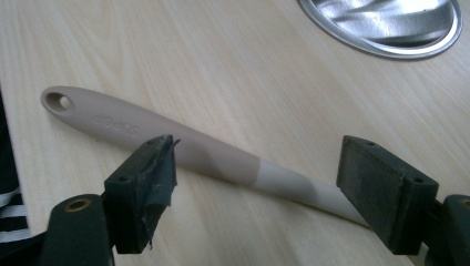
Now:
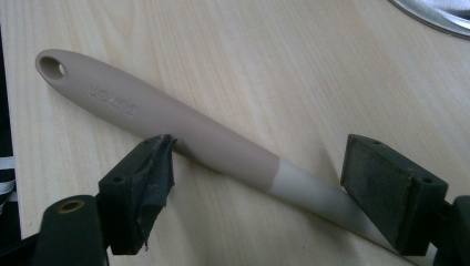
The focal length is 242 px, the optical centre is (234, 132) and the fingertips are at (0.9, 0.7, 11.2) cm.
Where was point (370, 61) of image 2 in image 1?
[319, 79]
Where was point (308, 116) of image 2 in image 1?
[277, 125]
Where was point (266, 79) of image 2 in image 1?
[240, 98]
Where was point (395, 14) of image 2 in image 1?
[333, 43]
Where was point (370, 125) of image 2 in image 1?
[327, 128]
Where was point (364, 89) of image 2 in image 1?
[317, 100]
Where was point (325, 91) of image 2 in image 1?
[288, 104]
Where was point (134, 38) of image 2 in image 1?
[125, 72]
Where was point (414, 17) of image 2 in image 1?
[346, 44]
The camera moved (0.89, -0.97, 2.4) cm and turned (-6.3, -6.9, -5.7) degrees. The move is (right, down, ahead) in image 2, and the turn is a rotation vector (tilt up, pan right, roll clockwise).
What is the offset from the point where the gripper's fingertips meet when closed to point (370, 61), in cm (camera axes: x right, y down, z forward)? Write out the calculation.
Match in image 1: (319, 79)
Lens distortion: small
With the camera's turn undone = (319, 79) rotated by (6.3, 6.9, 5.7) degrees = (363, 58)
Parallax in x = 363 - 370 = -7 px, too small to triangulate
Depth: about 13.5 cm
Right of the camera = (x - centre x) * depth / focal length = (370 - 234) * 13.5 / 242 = 7.6 cm
Down from the camera = (y - centre y) * depth / focal length = (61 - 132) * 13.5 / 242 = -4.0 cm
Offset = (right, down, depth) - fingertips = (7.6, -4.0, 13.5) - (0.9, 0.7, 11.2) = (6.7, -4.7, 2.3) cm
If I closed now, would that point be between the fingertips? no
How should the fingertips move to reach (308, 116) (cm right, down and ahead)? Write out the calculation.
Match in image 1: (277, 125)
Lens distortion: small, but there's too little parallax to triangulate reliably
Depth: about 12.4 cm
Right of the camera = (x - centre x) * depth / focal length = (308 - 234) * 12.4 / 242 = 3.8 cm
Down from the camera = (y - centre y) * depth / focal length = (116 - 132) * 12.4 / 242 = -0.8 cm
Offset = (right, down, depth) - fingertips = (3.8, -0.8, 12.4) - (0.9, 0.7, 11.2) = (2.9, -1.5, 1.2) cm
If I closed now, would that point be between the fingertips? no
